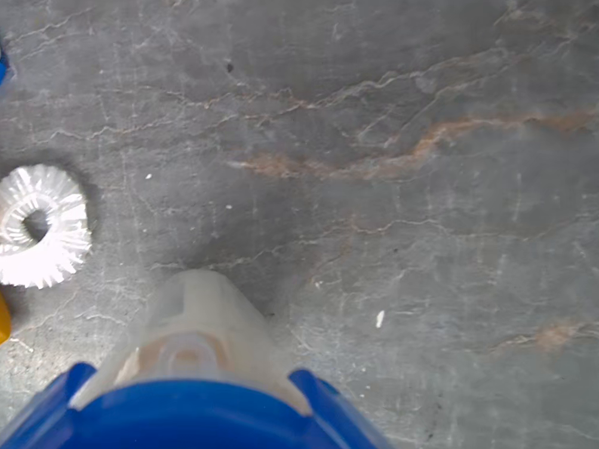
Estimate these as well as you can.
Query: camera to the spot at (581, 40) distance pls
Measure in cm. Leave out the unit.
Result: 23.5
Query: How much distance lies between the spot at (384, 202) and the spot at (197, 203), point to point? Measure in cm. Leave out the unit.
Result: 9.7
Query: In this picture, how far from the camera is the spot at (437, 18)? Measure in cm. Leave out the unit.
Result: 22.4
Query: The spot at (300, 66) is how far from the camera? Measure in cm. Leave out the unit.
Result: 21.5
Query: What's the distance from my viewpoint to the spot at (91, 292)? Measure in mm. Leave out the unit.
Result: 207
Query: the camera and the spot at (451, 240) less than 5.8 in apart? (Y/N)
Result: N
